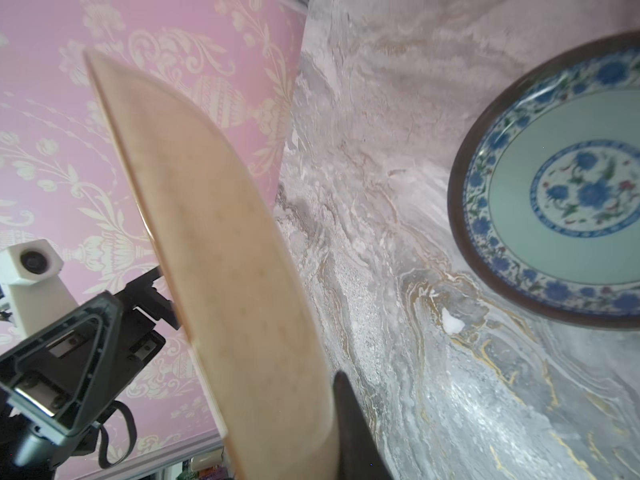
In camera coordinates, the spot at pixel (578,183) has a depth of 17 cm.
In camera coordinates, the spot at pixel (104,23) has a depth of 37 cm.
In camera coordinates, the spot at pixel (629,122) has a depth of 15 cm.
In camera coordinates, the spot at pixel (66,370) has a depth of 18 cm.
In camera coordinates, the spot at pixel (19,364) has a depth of 16 cm.
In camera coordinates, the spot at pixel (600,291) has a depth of 16 cm.
